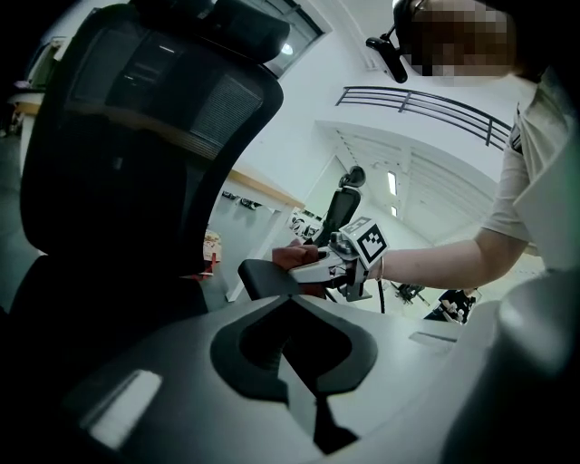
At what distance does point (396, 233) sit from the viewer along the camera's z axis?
4686 millimetres

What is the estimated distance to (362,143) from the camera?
105.48 inches

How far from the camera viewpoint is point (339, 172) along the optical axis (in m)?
3.838

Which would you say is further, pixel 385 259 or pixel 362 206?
pixel 362 206

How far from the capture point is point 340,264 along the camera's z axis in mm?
231

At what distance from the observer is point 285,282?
0.219m

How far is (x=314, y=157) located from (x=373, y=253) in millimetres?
3449

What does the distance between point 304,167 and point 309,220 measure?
159.7cm

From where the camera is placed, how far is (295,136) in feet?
8.336

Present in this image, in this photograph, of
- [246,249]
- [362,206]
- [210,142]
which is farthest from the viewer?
[362,206]

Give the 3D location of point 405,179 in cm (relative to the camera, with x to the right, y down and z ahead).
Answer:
(280.9, -127.2, 260.8)

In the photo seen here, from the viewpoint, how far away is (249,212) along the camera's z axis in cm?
241.8

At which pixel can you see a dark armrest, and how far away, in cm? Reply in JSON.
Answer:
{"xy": [265, 277], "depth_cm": 20.1}

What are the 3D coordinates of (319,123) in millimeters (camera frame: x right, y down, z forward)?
(685, -2453, 2579)

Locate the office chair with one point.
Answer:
(136, 136)

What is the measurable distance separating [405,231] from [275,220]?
606.9cm

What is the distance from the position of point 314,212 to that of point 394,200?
2865 mm

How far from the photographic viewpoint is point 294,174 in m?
3.099

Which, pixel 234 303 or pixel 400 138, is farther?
pixel 400 138
